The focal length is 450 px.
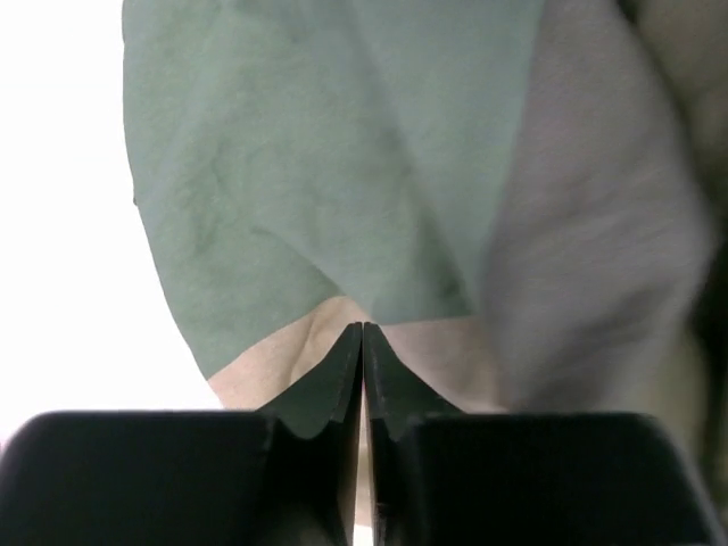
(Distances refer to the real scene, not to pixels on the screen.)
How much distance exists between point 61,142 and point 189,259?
7.61 inches

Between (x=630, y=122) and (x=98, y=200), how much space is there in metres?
0.330

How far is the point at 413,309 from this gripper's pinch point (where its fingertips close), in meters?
0.033

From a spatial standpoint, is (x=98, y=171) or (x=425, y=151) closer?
(x=425, y=151)

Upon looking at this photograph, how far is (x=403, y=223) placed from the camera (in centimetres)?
17.6

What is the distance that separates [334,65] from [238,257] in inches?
3.73

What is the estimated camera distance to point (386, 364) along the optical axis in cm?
10.3

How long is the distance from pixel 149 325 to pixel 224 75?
0.205 m

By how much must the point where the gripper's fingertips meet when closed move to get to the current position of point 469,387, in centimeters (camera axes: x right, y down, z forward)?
(4.0, 2.3, 1.8)

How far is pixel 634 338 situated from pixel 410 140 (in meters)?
0.105

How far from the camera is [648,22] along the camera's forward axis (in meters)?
0.138

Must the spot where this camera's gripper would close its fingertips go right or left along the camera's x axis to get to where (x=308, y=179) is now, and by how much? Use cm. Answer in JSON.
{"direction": "left", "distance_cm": 2.3}

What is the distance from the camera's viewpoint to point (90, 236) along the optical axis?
1.100 ft

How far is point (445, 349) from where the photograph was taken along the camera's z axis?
171mm

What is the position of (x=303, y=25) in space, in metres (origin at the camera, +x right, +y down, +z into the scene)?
(-0.027, -0.108, 0.188)

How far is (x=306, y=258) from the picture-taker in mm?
198

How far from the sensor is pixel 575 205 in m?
0.147

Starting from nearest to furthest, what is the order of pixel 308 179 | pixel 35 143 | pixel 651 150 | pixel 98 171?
pixel 651 150
pixel 308 179
pixel 98 171
pixel 35 143

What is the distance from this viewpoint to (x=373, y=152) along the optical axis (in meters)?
0.180

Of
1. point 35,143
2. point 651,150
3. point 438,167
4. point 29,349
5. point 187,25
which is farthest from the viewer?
point 29,349

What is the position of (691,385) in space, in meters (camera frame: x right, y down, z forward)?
(0.112, 0.036, 0.152)

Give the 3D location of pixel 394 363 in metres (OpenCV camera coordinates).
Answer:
(0.006, 0.019, 0.104)

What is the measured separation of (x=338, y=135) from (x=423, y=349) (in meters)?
0.094

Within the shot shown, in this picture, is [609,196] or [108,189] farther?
[108,189]

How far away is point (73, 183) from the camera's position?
0.327 meters

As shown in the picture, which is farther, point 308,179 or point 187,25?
point 187,25

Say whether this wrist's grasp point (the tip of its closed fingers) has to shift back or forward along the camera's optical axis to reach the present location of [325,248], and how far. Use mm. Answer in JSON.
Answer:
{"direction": "forward", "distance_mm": 42}
